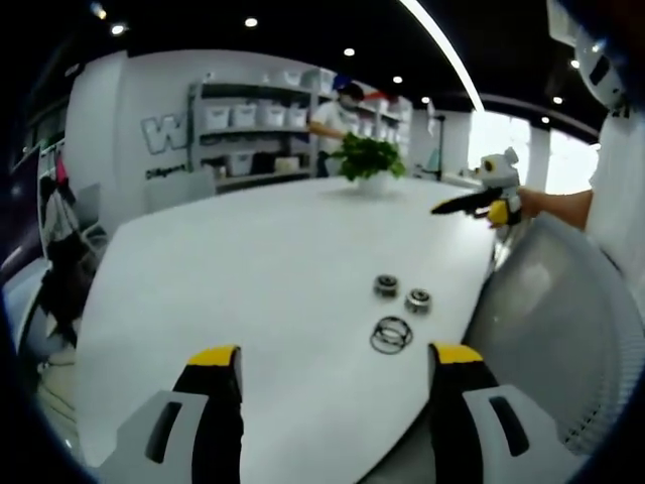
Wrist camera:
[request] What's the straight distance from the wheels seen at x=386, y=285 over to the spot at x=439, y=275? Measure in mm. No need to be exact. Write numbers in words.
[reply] one hundred thirty-nine millimetres
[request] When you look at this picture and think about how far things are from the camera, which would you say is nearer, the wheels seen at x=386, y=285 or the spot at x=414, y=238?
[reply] the wheels seen at x=386, y=285
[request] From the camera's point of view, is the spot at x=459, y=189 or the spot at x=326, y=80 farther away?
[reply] the spot at x=326, y=80
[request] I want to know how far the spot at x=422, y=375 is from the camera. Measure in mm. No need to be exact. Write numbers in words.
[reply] one hundred ninety-two millimetres
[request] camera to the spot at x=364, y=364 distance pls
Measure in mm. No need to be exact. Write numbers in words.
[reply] two hundred thirteen millimetres
